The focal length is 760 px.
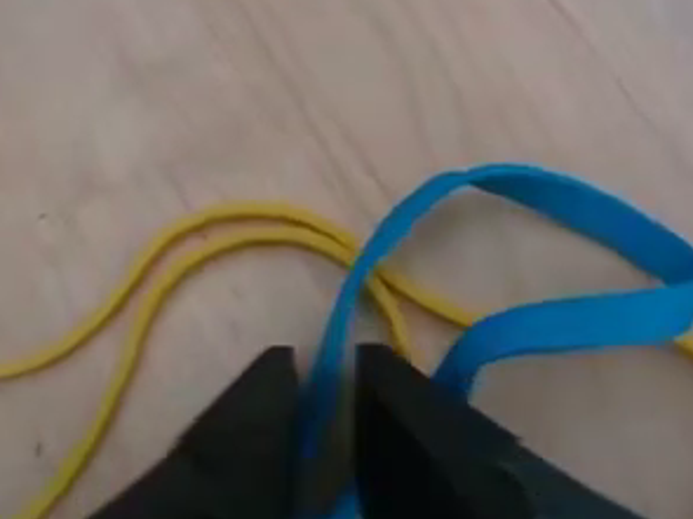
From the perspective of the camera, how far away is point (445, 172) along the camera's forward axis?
0.380 feet

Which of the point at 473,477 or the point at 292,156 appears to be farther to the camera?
the point at 292,156

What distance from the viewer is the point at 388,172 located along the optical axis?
0.380 feet

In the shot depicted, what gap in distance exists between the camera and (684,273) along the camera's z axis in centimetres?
11.3

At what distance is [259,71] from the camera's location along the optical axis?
0.391 ft

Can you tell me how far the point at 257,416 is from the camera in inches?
3.15

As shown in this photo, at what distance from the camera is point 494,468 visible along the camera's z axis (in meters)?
0.072

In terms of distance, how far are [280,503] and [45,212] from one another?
0.069 meters

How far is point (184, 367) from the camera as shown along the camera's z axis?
110 millimetres

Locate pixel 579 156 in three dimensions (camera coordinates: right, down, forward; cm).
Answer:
(3.3, -1.5, 11.6)

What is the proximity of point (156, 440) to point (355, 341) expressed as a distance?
1.27 inches

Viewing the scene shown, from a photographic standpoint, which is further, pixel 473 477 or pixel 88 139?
pixel 88 139

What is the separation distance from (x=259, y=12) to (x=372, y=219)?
3.9 cm

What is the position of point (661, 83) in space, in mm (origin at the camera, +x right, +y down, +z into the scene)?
(46, -26, 118)

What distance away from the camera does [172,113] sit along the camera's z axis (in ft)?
0.387

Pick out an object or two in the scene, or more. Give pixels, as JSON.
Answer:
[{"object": "blue band", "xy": [560, 278]}, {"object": "yellow band", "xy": [111, 306]}]

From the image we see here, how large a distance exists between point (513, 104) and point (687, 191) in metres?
0.027
